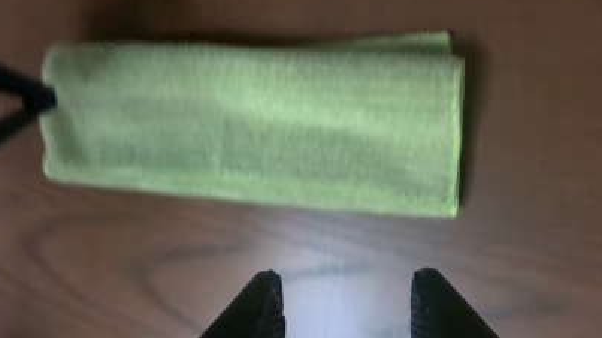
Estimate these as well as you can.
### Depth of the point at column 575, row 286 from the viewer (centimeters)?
Somewhere near 25.9 cm.

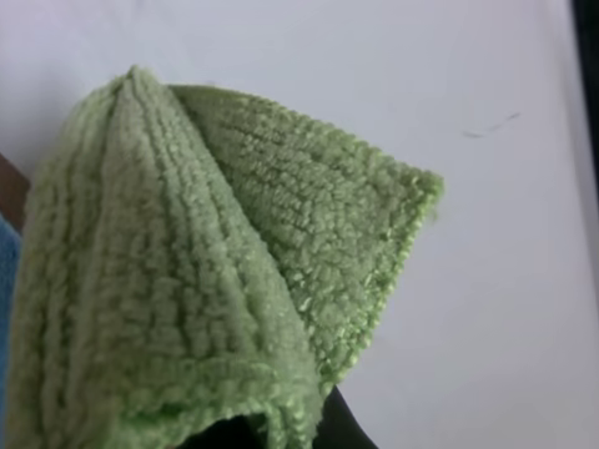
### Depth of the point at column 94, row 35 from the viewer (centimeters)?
Somewhere near 24.4 cm.

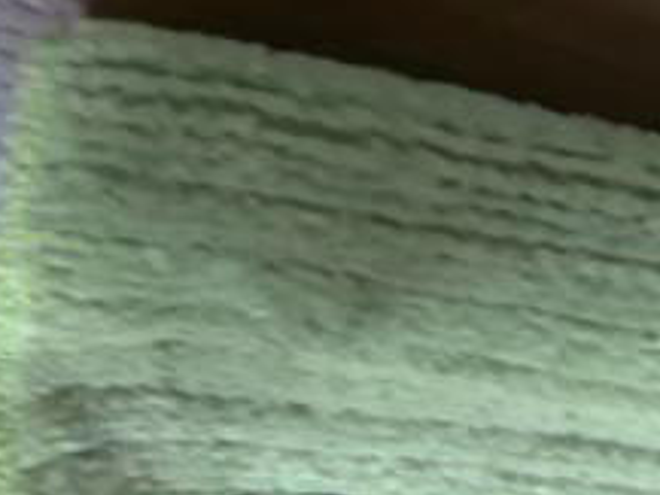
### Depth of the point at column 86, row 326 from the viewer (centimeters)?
Somewhere near 12.9 cm.

